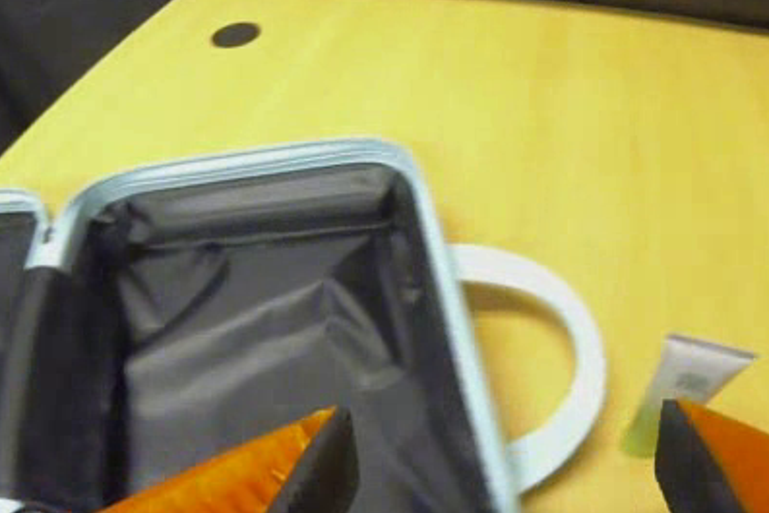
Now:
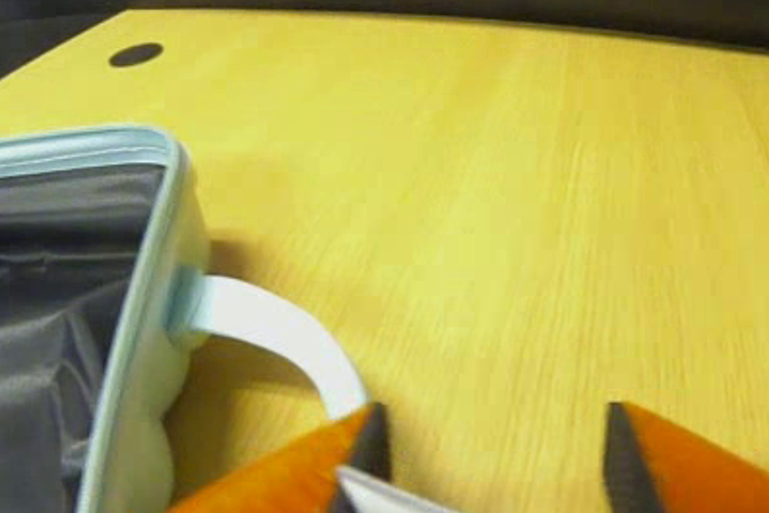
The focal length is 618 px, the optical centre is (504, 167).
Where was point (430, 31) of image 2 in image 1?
[496, 13]
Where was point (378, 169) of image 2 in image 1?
[500, 146]
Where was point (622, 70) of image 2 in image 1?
[658, 54]
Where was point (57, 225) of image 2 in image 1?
[279, 214]
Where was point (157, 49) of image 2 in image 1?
[255, 29]
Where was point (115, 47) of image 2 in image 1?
[210, 26]
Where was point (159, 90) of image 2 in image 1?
[277, 72]
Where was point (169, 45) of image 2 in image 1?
[264, 25]
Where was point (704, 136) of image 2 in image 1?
[725, 114]
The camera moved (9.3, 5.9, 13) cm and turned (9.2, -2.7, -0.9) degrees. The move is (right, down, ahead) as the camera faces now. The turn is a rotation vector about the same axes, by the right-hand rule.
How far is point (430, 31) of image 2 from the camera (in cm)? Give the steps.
Match in image 1: (496, 13)
Lens distortion: too large to triangulate
Estimated depth: about 55.8 cm
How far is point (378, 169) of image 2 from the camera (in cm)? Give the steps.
Match in image 1: (500, 146)
Lens distortion: small
With the camera's turn undone = (500, 146) rotated by (-9.2, 2.7, 0.9) degrees = (529, 246)
Shift in x = 529 - 378 = 151 px
Pixels from centre = 529 - 504 = 25 px
Depth = (focal length * move right - pixels from centre * move ahead) / shift = (618 * 9.3 - 25 * 13) / 151 = (5747.4 - 325) / 151 = 5422.4 / 151 = 35.9 cm
